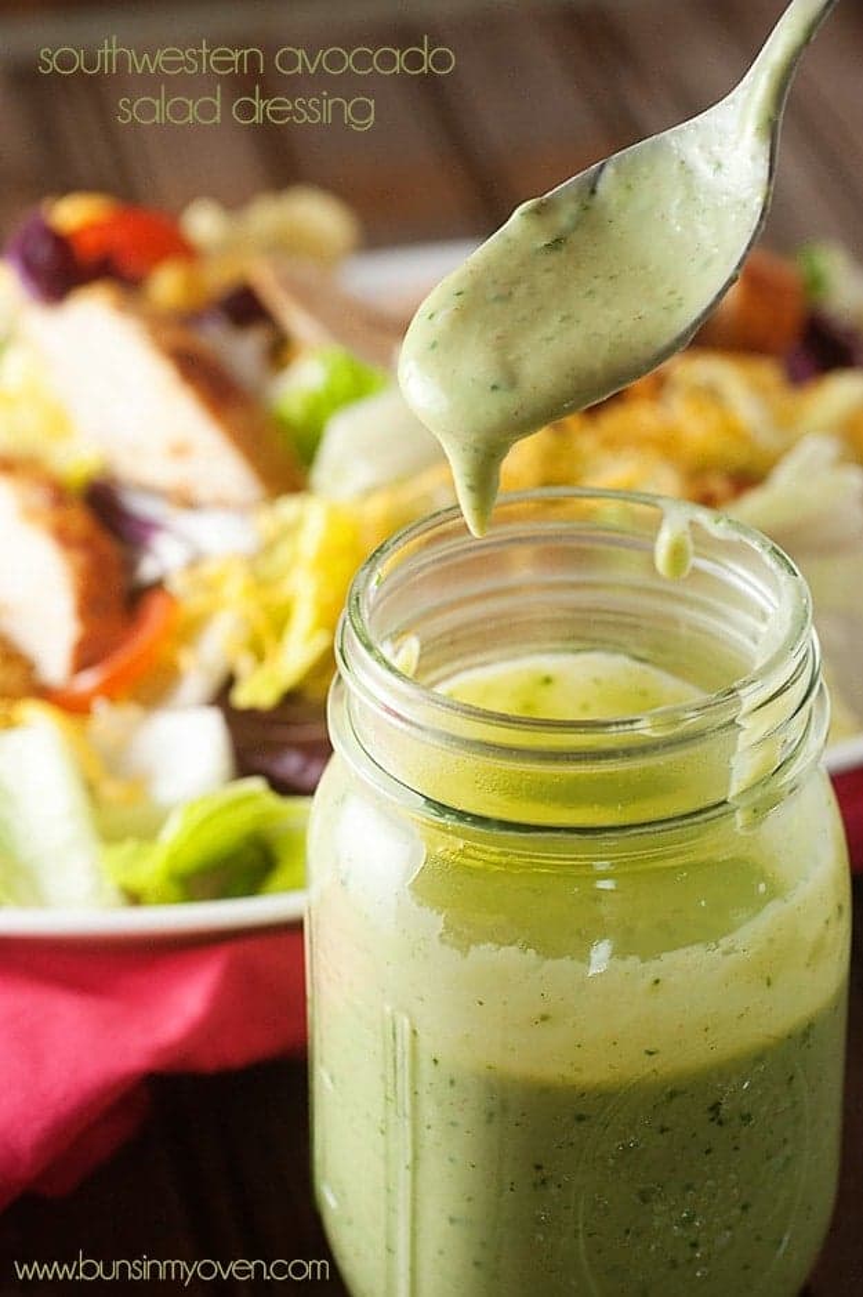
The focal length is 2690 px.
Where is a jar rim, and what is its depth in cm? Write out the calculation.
Location: (602, 727)
Endpoints: (345, 615), (809, 631)
Apparent size = sqrt((809 - 345)^2 + (631 - 615)^2) = 464 px
Physical size: about 6.7 cm
Distance from the camera = focal length * physical size / apparent size = 2690 * 6.7 / 464 = 38.8 cm
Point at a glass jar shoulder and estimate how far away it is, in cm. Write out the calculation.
Location: (584, 927)
Endpoints: (315, 910), (845, 944)
Apparent size = sqrt((845 - 315)^2 + (944 - 910)^2) = 531 px
Physical size: about 7.8 cm
Distance from the camera = focal length * physical size / apparent size = 2690 * 7.8 / 531 = 39.5 cm
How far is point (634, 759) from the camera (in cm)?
37.9
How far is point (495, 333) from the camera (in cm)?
39.4
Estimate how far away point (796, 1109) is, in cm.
41.8
